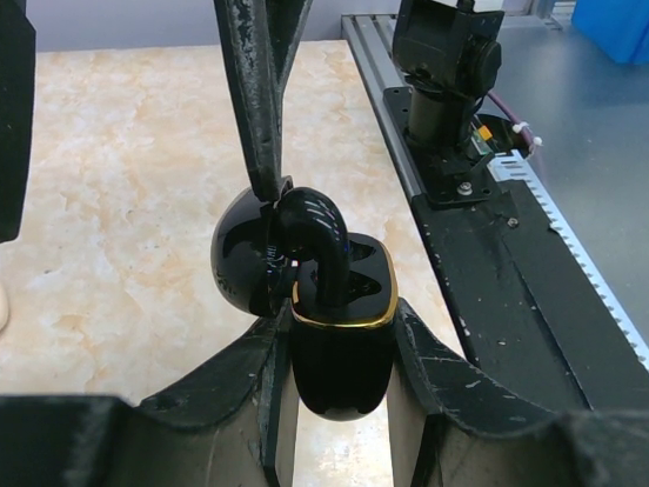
Give the depth of the surface at (626, 362) relative to the camera.
Answer: It's 34.7 cm away.
Report the point-to-point distance between the surface at (200, 168) and the surface at (112, 328).
Answer: They're about 18.7 cm apart.
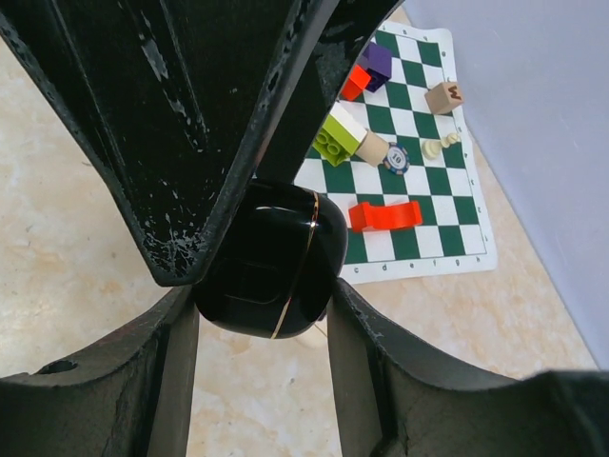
Give the depth of the surface at (64, 287) relative to the camera.
Answer: It's 28.7 cm away.
Report the point-to-point distance between the surface at (23, 229) and the surface at (568, 162).
Answer: They're about 59.6 cm apart.
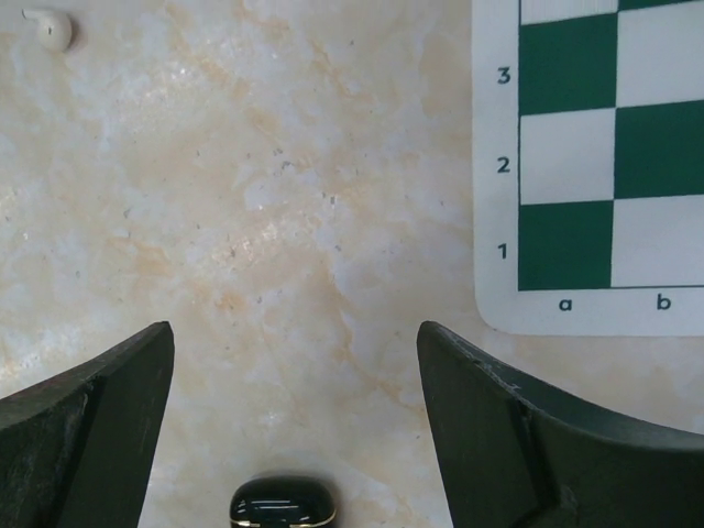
Give the depth of the surface at (433, 262) relative to the camera.
Answer: It's 22.0 cm away.
Report the point-to-point distance between the surface at (433, 262) and the surface at (436, 265).
Answer: They're about 0.2 cm apart.
